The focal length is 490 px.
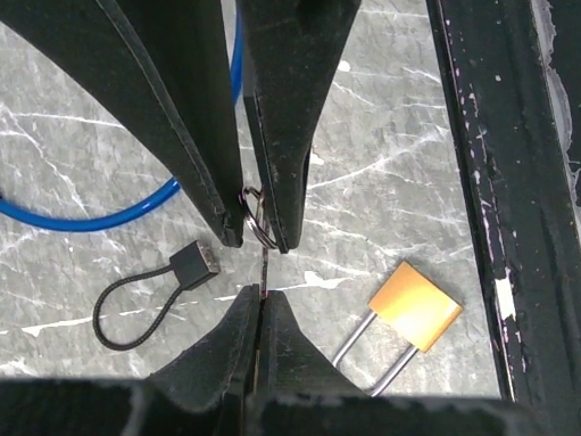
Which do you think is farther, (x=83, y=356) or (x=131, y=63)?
(x=83, y=356)

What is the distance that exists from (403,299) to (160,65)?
321 mm

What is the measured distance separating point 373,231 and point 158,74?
1.079 feet

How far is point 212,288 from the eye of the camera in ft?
1.408

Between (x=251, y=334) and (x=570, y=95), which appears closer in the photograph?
(x=251, y=334)

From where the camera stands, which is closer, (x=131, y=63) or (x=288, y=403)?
(x=288, y=403)

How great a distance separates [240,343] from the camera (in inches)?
3.86

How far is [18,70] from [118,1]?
524 mm

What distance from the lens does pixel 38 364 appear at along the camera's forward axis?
1.555 feet

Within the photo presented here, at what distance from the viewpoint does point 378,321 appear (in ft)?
1.273

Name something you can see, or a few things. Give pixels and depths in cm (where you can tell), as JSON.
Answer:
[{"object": "black loop cable lock", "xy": [148, 297]}, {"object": "padlock", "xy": [415, 305], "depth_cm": 36.6}, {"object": "small metal key", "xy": [262, 272]}]

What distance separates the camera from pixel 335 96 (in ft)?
1.349

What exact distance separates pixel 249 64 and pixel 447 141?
0.333m

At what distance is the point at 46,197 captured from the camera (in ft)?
1.593

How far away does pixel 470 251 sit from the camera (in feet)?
1.224

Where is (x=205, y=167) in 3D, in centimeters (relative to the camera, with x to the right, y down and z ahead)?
(-1.8, -1.0, 10.2)

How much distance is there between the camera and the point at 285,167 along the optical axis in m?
0.102

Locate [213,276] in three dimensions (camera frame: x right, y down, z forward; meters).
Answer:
(-0.066, 0.050, 0.421)
